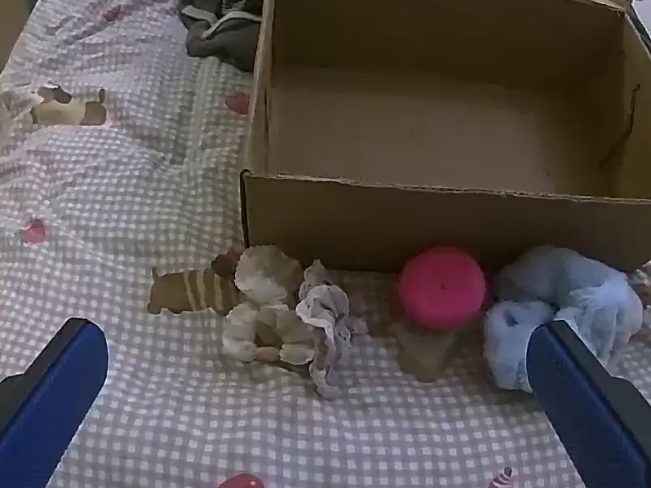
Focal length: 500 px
Prompt: With respect to the picture, does the pink ball head down or up to reach the cardboard box @ (455, 77)?
Response: up

Prompt: The cardboard box @ (455, 77) is the target. Does the pink ball need to go farther from the camera or closer to it to reach it? Answer with one word.
Response: farther

Prompt: width of the pink ball less than 0.1m? Return a boolean.
Response: true

Prompt: camera fixed. does the cardboard box @ (455, 77) move left or right to get centred horizontally?
Response: left

